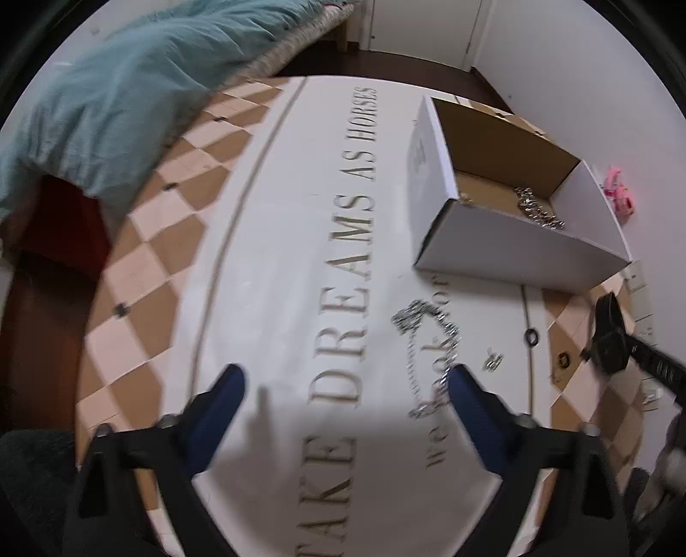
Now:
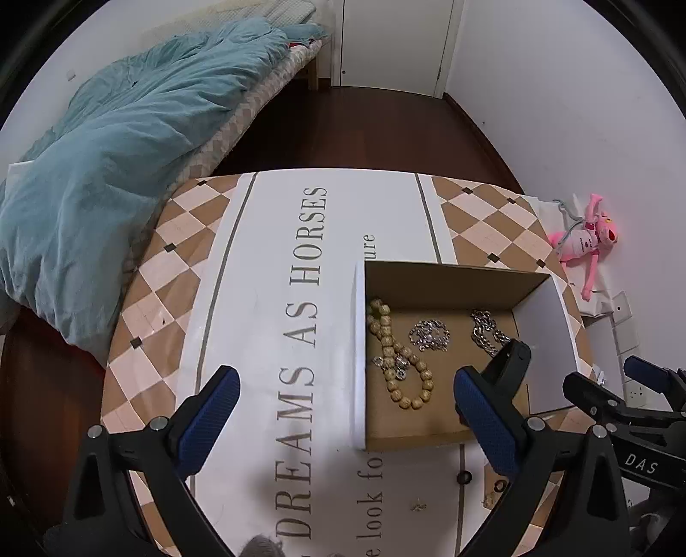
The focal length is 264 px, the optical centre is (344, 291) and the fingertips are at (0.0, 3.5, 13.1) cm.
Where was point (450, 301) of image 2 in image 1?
[499, 168]
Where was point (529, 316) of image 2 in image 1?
[566, 200]
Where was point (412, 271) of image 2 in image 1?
[475, 121]
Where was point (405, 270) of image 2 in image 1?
[469, 117]
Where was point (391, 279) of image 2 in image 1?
[456, 125]
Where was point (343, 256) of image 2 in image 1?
[397, 136]
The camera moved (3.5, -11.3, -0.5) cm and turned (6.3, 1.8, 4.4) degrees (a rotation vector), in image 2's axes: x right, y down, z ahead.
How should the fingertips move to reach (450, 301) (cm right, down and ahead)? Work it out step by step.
Match in image 1: (499, 168)
Lens distortion: too large to triangulate
Depth by eye ≈ 21.7 cm
Right of the camera ≈ 9.2 cm
Down from the camera ≈ 0.9 cm
From the fingertips = (right, down, depth) - fingertips = (9.2, 0.9, 21.7) - (0.0, 3.5, 13.1) = (9.2, -2.6, 8.6) cm
Would the fingertips close on that exact spot? no
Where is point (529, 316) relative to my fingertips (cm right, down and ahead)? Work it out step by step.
Match in image 1: (566, 200)
Lens distortion: too large to triangulate
Depth by eye ≈ 20.5 cm
Right of the camera ≈ 17.5 cm
Down from the camera ≈ 2.4 cm
From the fingertips = (right, down, depth) - fingertips = (17.5, 2.4, 20.5) - (0.0, 3.5, 13.1) = (17.5, -1.1, 7.4) cm
Would the fingertips close on that exact spot? no
